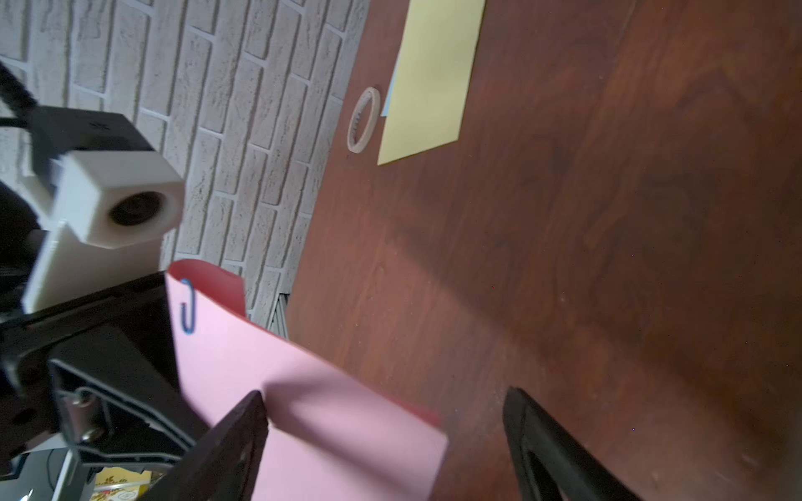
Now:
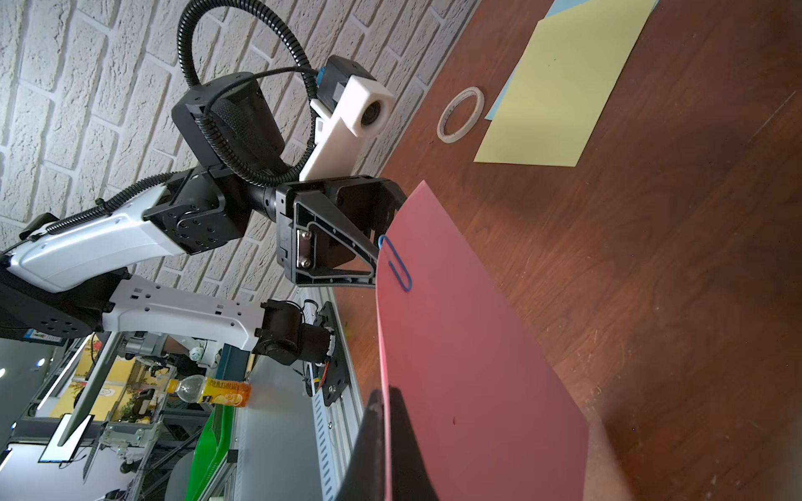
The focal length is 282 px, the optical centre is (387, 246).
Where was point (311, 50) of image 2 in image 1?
[210, 98]
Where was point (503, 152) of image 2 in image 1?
[398, 146]
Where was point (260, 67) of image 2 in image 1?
[158, 128]
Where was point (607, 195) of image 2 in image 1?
[489, 163]
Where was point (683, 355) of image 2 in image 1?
[603, 364]
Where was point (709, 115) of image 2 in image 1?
[570, 28]
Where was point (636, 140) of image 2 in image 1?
[506, 87]
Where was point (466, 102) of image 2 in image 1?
[367, 105]
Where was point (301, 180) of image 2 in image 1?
moved
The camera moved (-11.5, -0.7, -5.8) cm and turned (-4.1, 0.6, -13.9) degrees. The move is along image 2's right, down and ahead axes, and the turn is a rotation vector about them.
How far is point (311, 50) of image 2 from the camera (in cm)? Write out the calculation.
Same point in image 1: (210, 98)
Lens distortion: small, but non-square pixels can throw off triangulation
Estimated depth ≈ 58.2 cm
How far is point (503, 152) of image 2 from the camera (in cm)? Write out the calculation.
Same point in image 1: (398, 146)
Lens distortion: small
Corrected for the turn = (398, 146) rotated by (4.1, -0.6, 13.9) degrees = (422, 128)
Parallax in x = 422 - 503 = -81 px
Pixels from centre = 422 - 387 = 35 px
Depth = (focal length × move right - pixels from centre × move ahead) / parallax = (282 × (-11.5) - 35 × (-5.8)) / (-81) = (-3243 - (-203)) / (-81) = -3040 / (-81) = 37.5 cm
